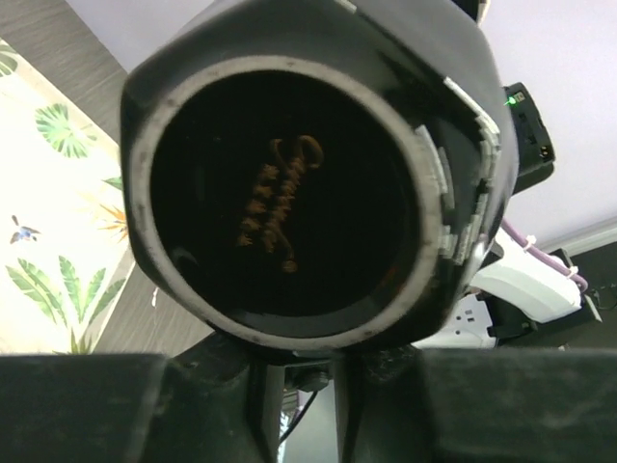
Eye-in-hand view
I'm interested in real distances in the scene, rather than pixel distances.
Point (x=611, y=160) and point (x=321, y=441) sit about 67.2 centimetres from each other.
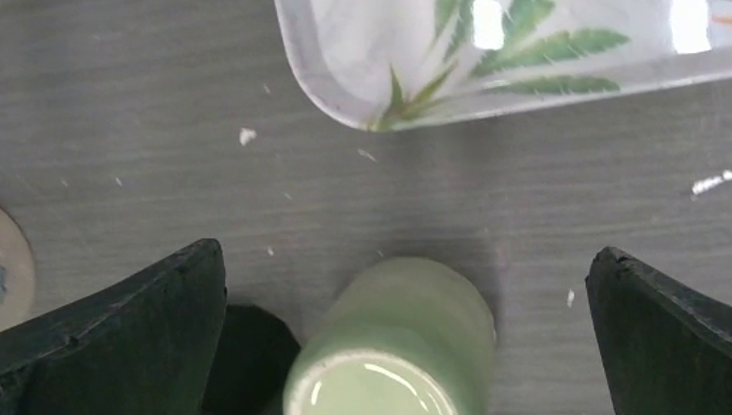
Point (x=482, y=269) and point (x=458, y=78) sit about 9.7 centimetres from each other.
